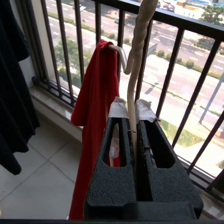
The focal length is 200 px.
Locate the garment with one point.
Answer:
(94, 109)

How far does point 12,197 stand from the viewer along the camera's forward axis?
1.285 meters

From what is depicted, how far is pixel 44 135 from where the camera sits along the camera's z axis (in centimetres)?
160.0

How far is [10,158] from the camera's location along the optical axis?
80.4cm

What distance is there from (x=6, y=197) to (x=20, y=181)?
0.118 meters

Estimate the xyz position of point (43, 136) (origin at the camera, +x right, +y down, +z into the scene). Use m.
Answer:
(-0.556, 0.198, 1.595)

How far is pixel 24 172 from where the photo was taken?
4.563 ft

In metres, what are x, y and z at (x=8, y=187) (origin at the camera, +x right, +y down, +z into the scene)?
(-0.699, 0.510, 1.332)

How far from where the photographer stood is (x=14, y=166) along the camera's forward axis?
83.5 centimetres

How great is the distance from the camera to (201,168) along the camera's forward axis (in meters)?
1.184

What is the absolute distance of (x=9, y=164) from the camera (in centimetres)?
80.6

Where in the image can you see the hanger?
[136, 56]

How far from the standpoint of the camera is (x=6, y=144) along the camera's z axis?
0.786 m
